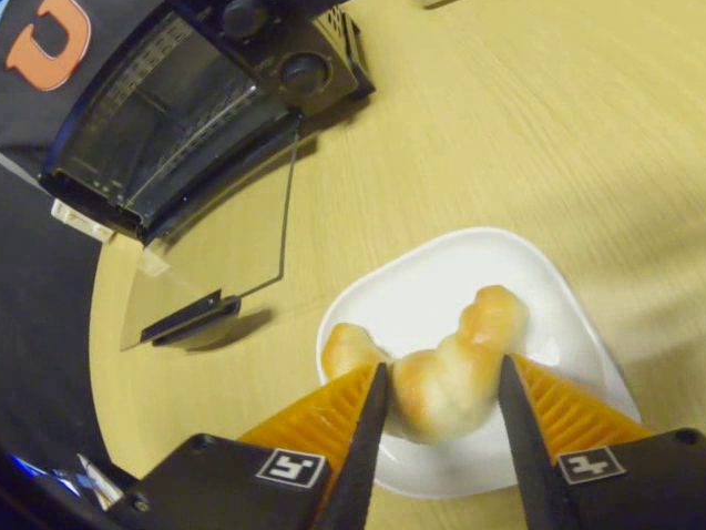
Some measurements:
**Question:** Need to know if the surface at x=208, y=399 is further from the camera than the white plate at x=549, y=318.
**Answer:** Yes.

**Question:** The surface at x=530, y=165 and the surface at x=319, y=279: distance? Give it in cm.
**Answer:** Between the surface at x=530, y=165 and the surface at x=319, y=279, the distance is 15.6cm.

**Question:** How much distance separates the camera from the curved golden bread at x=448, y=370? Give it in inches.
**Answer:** The curved golden bread at x=448, y=370 sits 5.4in from the camera.

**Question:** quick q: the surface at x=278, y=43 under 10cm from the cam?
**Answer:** No.

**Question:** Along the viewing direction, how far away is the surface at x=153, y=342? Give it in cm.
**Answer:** The camera sees the surface at x=153, y=342 at a depth of 26.3cm.

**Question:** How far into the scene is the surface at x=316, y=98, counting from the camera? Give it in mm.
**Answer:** The surface at x=316, y=98 has a depth from the camera of 277mm.

